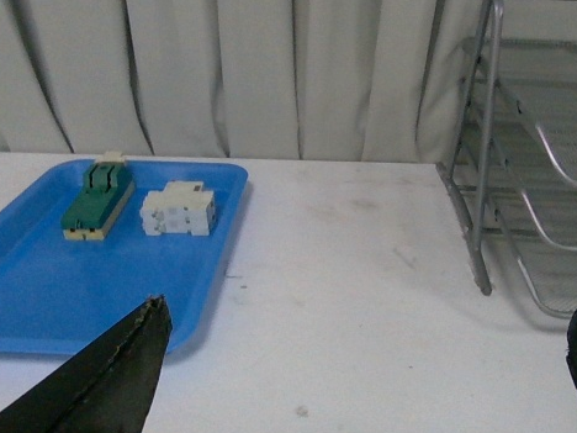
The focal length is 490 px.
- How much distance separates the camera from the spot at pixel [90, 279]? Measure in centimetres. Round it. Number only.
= 52
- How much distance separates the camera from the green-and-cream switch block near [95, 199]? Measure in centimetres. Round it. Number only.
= 59
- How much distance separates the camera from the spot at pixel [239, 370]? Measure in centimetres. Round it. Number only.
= 41
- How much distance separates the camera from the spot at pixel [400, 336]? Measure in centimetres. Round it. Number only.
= 44
